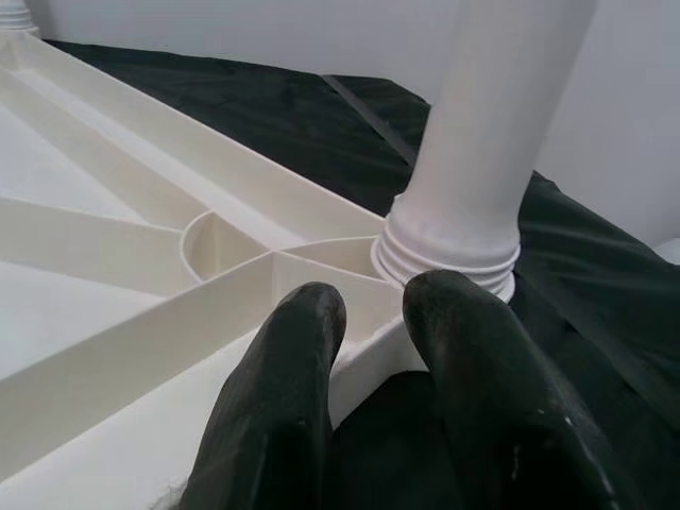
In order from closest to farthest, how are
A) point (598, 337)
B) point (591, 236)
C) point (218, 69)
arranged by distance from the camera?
point (598, 337)
point (591, 236)
point (218, 69)

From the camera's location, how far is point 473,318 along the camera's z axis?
0.238 ft

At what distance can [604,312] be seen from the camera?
22.6 cm

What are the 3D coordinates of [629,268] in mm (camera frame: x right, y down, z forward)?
(185, 12, 271)

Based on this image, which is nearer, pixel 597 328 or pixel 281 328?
pixel 281 328

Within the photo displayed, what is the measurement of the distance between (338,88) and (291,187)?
0.387 meters

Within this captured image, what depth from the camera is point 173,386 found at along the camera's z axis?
0.425 ft

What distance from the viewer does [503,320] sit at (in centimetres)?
7.0

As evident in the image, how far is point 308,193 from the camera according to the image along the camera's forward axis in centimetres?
18.9

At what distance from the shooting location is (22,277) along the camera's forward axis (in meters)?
0.162

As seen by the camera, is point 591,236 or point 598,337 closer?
point 598,337

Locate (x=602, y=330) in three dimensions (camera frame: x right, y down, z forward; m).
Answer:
(0.131, 0.041, 0.211)

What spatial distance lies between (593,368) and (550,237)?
5.05 inches

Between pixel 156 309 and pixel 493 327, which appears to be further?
pixel 156 309

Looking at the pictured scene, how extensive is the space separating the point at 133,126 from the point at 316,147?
16.5cm

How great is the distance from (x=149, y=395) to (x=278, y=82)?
1.511ft

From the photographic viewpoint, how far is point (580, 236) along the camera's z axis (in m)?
0.301

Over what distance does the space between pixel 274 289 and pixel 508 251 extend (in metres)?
0.087

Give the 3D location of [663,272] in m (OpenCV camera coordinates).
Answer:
(0.209, 0.015, 0.274)

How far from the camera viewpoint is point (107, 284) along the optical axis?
16.5 cm

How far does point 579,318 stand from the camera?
21.8cm

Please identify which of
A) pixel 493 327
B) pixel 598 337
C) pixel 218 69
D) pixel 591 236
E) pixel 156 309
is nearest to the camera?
pixel 493 327

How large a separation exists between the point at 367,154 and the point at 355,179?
5.9 cm
